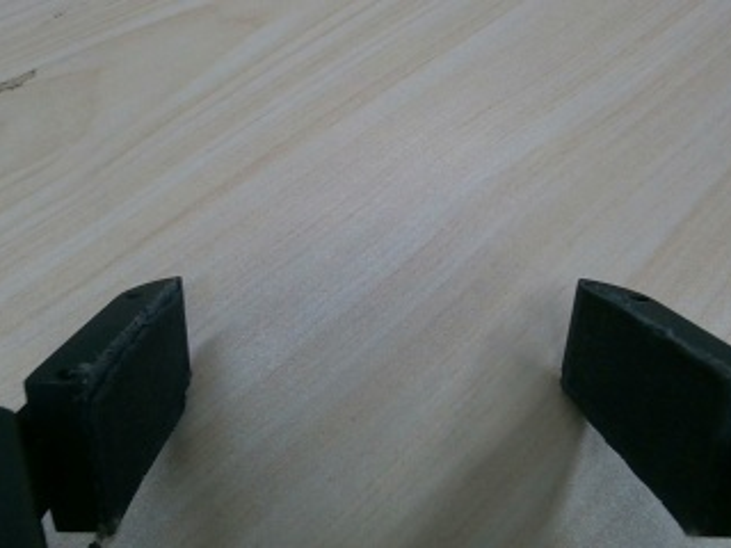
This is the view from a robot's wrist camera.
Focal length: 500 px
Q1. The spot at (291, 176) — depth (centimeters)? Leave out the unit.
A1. 13.1

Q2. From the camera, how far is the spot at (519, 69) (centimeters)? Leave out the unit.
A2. 15.5

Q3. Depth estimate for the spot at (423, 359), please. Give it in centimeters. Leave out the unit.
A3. 11.0

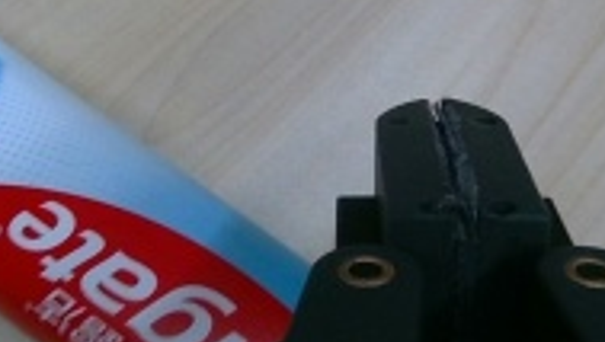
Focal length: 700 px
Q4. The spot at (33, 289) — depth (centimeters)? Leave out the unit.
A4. 12.7

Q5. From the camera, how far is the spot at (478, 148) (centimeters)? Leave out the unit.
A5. 9.2

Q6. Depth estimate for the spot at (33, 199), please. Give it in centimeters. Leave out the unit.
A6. 13.4

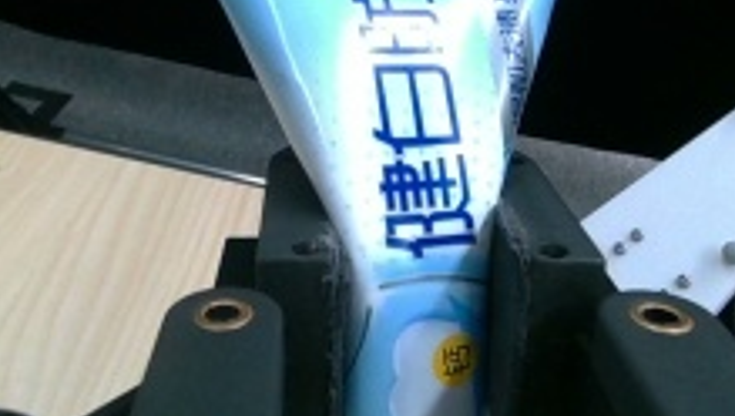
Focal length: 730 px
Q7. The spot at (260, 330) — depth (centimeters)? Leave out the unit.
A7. 7.0

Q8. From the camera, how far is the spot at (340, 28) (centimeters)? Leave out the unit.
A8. 8.9

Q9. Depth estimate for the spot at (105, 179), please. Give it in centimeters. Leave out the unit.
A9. 40.4

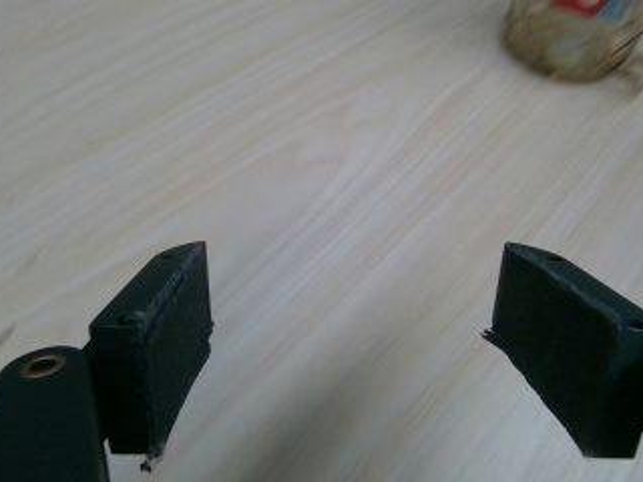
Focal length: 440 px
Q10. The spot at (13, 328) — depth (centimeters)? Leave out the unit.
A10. 15.4

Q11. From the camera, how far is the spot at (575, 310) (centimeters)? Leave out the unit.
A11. 7.6

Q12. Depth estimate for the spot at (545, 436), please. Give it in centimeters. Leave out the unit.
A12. 14.8

